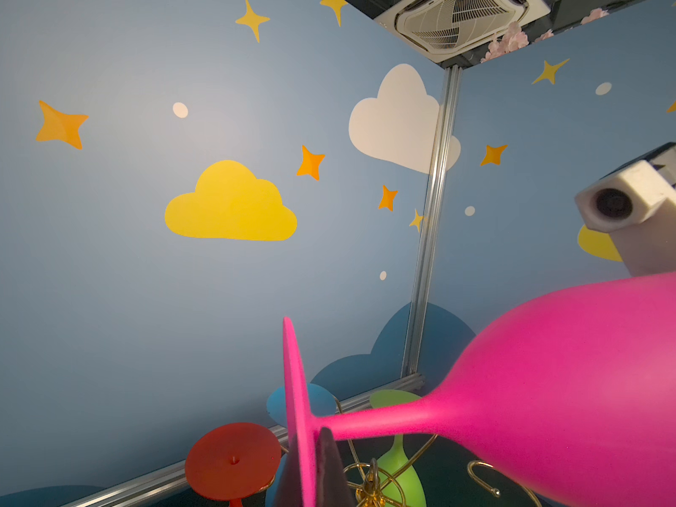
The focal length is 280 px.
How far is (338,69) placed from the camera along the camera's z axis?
619mm

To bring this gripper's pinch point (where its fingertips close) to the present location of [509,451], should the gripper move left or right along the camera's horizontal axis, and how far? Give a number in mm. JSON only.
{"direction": "right", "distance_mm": 65}

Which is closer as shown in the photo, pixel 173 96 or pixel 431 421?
pixel 431 421

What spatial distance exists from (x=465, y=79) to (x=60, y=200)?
3.027 ft

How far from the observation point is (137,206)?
412 millimetres

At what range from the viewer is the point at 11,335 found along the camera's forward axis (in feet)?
1.074

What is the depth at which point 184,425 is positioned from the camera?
490 mm

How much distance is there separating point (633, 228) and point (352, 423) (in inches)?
8.62

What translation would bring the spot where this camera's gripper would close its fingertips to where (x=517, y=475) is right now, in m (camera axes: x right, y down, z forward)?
(0.070, 0.009, 0.007)

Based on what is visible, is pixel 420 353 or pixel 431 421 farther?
pixel 420 353

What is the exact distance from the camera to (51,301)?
1.157 ft

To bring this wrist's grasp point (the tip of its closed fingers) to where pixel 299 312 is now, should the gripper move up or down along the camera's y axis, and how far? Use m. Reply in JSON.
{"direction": "down", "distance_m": 0.069}

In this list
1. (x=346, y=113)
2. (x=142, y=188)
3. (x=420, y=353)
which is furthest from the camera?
(x=420, y=353)

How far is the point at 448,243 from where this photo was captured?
0.863m

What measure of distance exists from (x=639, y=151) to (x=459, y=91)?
0.405m

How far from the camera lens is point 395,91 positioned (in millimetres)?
733

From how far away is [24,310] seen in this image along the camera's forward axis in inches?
13.16

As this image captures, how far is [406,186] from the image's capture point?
2.683ft

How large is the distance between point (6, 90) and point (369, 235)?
2.149 ft

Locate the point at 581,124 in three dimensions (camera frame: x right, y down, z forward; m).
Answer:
(0.487, -0.239, 0.664)

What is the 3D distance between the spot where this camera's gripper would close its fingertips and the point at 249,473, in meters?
0.151

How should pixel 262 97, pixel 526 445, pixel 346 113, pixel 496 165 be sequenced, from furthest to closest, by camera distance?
pixel 496 165 → pixel 346 113 → pixel 262 97 → pixel 526 445

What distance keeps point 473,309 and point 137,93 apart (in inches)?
33.30

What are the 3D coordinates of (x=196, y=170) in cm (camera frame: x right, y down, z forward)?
(-23.8, -12.5, 46.4)

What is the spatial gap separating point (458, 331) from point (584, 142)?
1.570 feet

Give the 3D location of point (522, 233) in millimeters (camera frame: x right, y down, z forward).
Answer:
(428, -37, 729)

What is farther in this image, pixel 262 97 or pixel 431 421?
pixel 262 97
